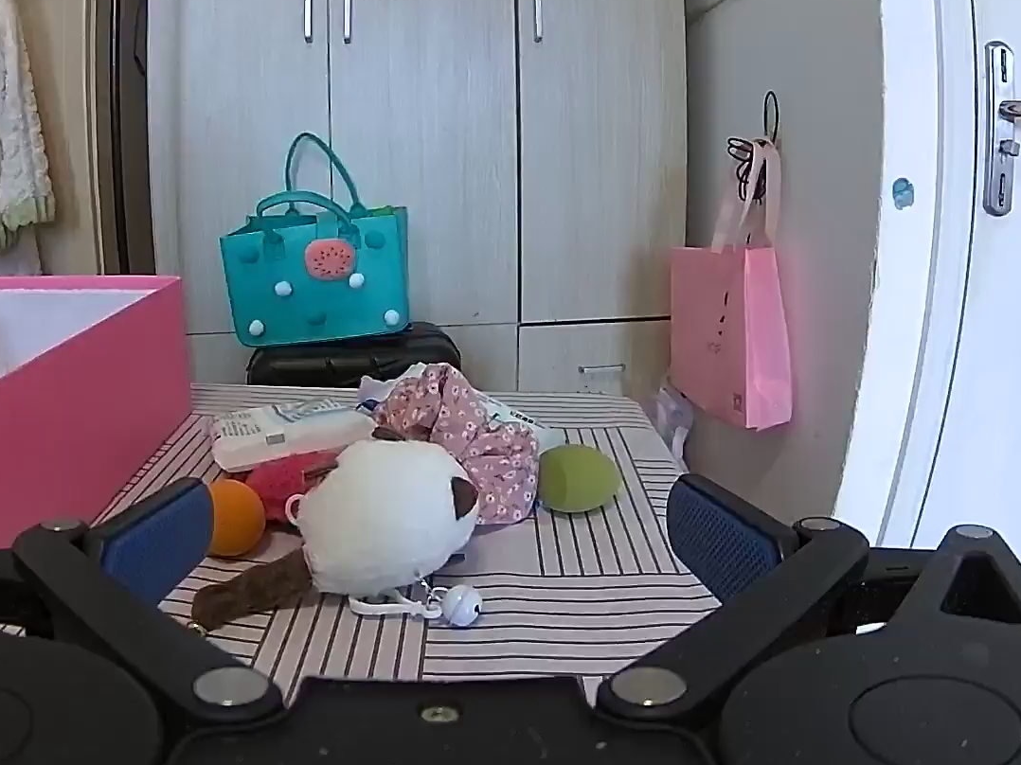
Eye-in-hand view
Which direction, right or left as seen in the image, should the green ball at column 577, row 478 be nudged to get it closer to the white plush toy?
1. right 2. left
2
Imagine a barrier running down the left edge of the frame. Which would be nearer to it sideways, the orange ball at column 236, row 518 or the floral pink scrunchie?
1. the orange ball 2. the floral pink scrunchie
1
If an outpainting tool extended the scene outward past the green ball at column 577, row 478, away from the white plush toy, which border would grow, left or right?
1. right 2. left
1
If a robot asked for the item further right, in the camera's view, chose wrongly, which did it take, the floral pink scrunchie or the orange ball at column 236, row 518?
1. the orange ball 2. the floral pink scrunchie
1
